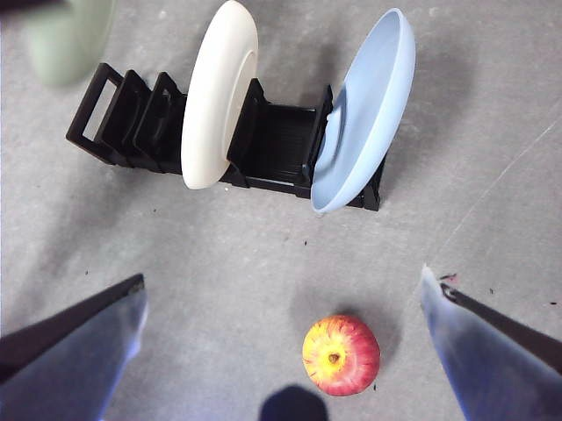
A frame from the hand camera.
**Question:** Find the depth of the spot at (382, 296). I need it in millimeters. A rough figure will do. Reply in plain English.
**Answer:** 418 millimetres.

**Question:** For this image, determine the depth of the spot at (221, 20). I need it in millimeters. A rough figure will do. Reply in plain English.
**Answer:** Around 347 millimetres.

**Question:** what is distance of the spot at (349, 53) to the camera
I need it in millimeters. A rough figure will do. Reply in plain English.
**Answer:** About 526 millimetres from the camera.

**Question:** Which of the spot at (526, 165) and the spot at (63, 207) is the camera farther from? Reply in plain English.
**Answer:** The farther one is the spot at (63, 207).

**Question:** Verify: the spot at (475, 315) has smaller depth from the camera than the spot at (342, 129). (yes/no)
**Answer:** Yes

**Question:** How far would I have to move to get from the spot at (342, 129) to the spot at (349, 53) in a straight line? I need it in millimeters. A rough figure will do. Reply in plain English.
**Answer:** My estimate is 135 millimetres.

